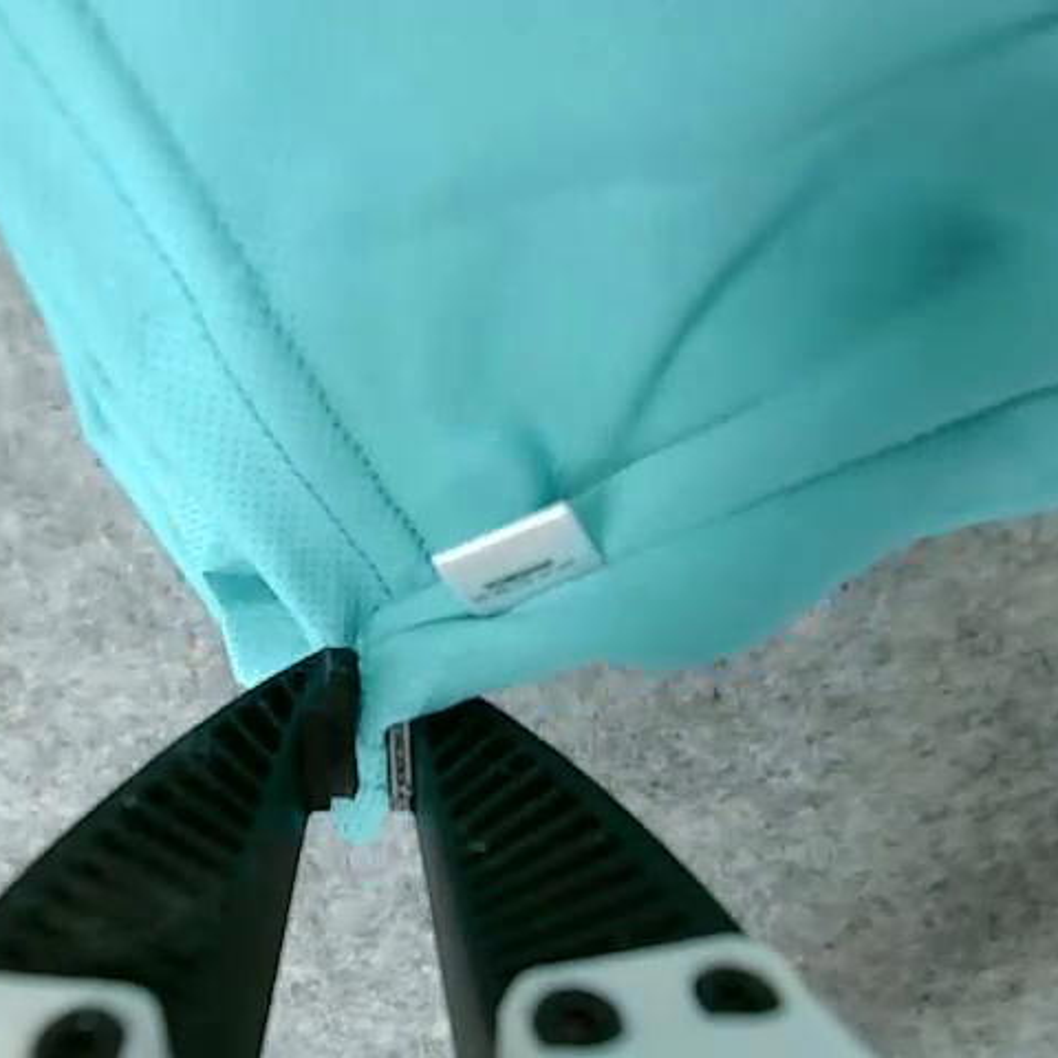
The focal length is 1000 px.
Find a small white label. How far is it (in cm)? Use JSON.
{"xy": [512, 558], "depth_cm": 12.6}
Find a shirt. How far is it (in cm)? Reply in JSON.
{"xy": [607, 289], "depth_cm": 11.4}
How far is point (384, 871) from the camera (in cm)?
17.0
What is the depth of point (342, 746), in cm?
12.1
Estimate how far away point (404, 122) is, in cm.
10.4
